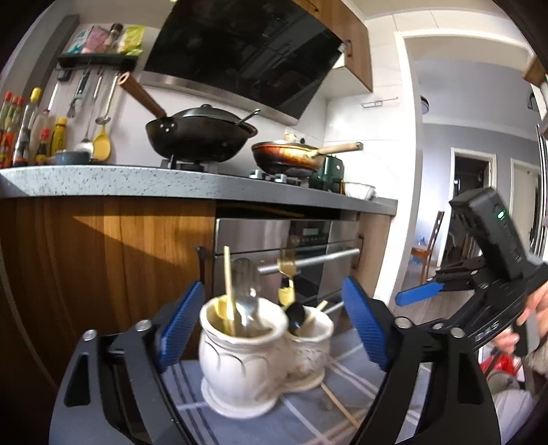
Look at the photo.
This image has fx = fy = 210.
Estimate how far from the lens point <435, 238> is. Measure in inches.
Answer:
Its depth is about 77.5 in.
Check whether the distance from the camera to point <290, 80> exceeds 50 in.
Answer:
no
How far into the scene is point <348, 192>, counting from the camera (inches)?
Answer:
About 44.1 in from the camera.
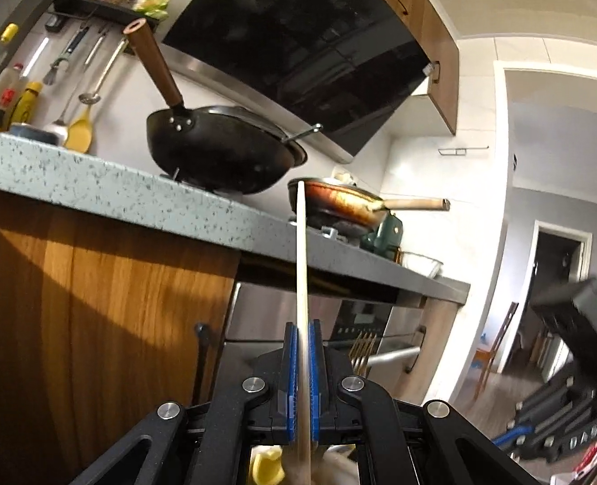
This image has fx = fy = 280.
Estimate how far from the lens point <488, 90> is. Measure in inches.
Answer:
Its depth is about 41.0 in.
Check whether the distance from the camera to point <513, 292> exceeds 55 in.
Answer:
yes
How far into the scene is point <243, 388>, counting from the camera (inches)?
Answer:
About 2.9 in from the camera.
